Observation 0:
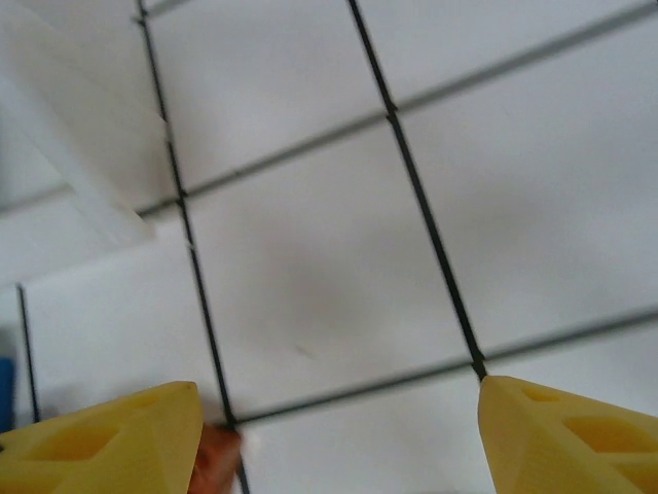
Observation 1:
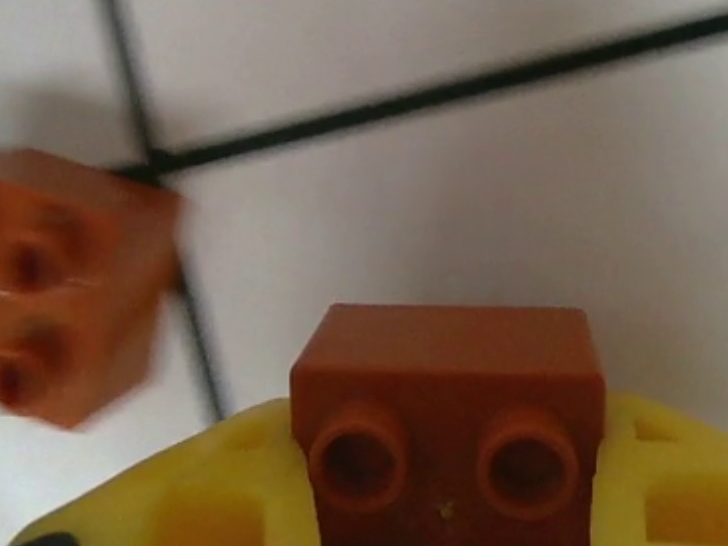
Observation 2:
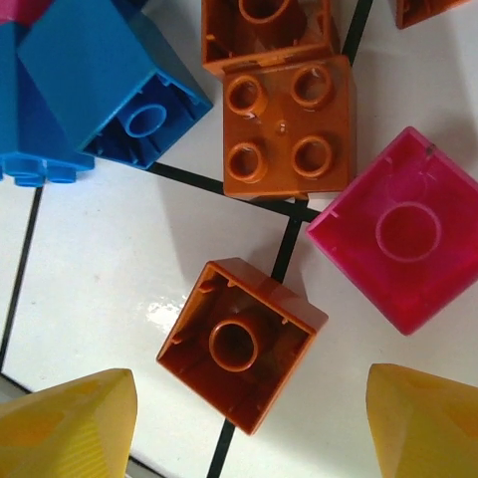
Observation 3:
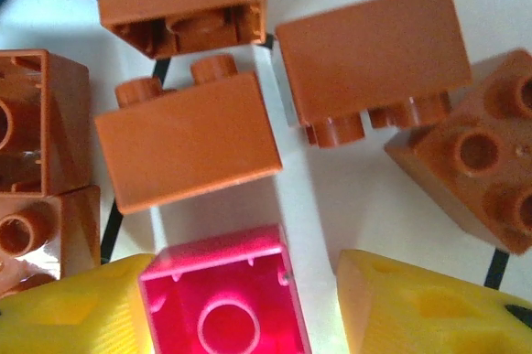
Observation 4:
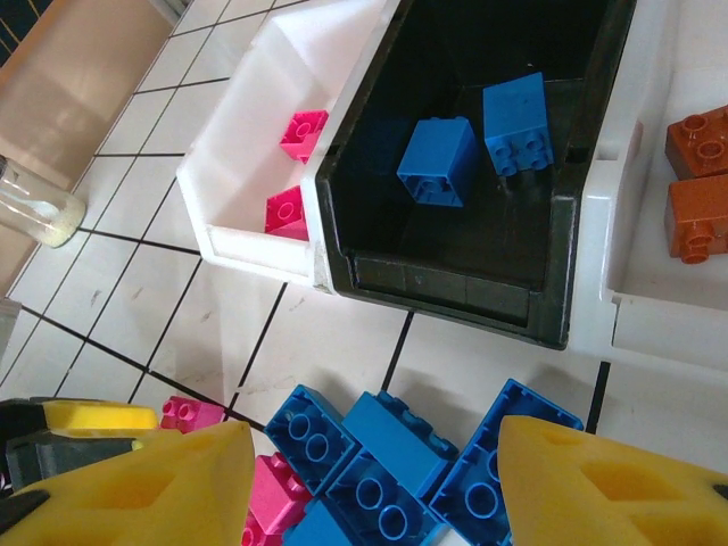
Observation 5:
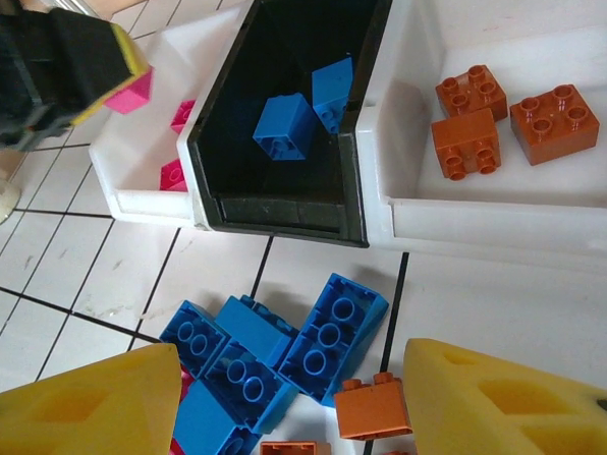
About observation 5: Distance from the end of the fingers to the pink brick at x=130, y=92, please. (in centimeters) 24.7
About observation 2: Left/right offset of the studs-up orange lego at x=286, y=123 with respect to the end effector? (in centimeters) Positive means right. 0.9
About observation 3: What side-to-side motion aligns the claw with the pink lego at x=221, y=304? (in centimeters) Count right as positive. -0.6
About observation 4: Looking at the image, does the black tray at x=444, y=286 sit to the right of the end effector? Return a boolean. True
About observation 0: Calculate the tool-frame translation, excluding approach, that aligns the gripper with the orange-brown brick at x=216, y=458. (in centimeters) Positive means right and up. [-4.3, -6.0]
